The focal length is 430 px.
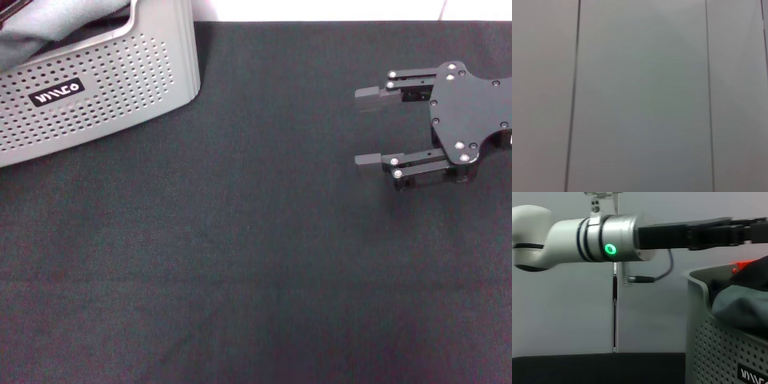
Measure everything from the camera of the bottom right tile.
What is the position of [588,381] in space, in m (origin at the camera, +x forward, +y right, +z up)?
(0.690, -0.082, -0.149)

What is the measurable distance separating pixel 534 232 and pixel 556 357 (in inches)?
12.28

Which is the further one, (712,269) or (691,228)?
(712,269)

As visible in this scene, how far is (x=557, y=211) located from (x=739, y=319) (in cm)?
35.8

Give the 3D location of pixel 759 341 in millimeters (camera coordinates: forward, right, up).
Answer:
(490, 132, -59)

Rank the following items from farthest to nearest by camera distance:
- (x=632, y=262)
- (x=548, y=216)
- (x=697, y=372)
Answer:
(x=632, y=262)
(x=697, y=372)
(x=548, y=216)

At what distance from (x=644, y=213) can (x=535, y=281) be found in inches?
8.72

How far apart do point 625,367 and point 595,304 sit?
121 millimetres

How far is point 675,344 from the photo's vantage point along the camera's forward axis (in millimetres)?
802

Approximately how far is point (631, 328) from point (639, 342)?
0.105 feet

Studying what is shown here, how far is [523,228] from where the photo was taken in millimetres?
507

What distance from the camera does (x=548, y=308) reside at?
0.758 meters

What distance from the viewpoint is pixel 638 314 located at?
776 millimetres

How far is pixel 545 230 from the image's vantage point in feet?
1.714

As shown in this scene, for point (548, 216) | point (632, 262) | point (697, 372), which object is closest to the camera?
point (548, 216)

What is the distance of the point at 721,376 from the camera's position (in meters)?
0.571

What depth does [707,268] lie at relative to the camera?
0.635 m

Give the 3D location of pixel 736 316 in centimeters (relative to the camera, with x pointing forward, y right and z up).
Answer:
(50.7, 11.2, -3.2)

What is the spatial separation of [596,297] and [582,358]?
112 mm

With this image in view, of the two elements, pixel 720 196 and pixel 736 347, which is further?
pixel 720 196

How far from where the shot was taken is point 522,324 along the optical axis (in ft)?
2.503

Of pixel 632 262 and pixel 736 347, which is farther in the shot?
pixel 632 262

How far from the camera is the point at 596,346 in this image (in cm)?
78.9
